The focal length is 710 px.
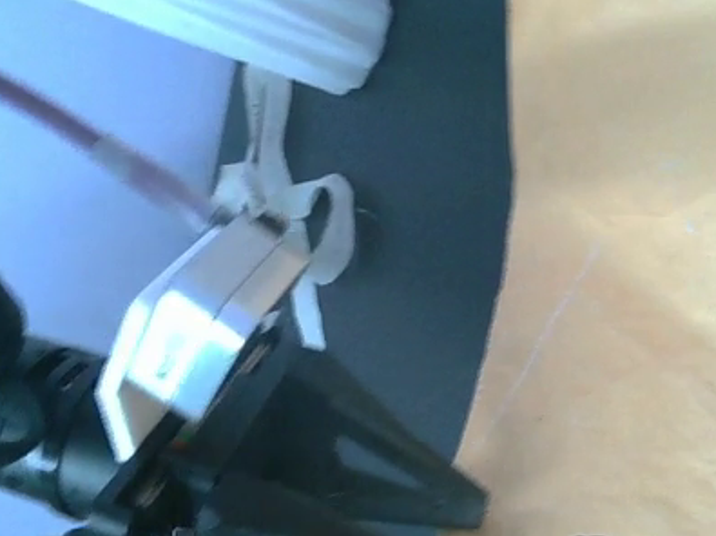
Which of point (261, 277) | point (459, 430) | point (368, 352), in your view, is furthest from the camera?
point (368, 352)

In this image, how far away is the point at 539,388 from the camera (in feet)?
0.993

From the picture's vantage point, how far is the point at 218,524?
0.608ft

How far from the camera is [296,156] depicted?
22.31 inches

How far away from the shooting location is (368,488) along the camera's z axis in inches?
9.55

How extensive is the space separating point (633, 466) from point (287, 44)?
0.327 m

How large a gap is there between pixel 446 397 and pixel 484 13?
205 millimetres

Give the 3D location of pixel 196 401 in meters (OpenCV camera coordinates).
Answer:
(-0.044, 0.036, 0.190)

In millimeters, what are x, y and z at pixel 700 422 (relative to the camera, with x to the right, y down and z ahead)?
(116, 52, 235)

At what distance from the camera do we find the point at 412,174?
1.376ft

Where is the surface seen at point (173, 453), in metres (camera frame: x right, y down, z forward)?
(-0.054, 0.054, 0.202)

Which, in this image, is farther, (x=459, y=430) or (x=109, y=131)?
(x=109, y=131)

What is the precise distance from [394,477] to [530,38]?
22.3 cm

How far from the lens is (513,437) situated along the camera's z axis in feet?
1.019

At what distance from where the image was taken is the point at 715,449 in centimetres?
22.8

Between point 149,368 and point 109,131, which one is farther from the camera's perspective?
point 109,131

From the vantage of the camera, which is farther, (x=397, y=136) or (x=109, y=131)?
(x=109, y=131)

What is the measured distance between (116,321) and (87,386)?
56.5cm

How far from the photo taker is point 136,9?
42.3 centimetres

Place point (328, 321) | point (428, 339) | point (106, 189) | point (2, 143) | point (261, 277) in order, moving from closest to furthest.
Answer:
1. point (261, 277)
2. point (428, 339)
3. point (328, 321)
4. point (2, 143)
5. point (106, 189)

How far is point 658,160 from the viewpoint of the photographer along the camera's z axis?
0.270 m

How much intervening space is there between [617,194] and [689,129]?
3.6 cm

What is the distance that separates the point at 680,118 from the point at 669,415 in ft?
0.359
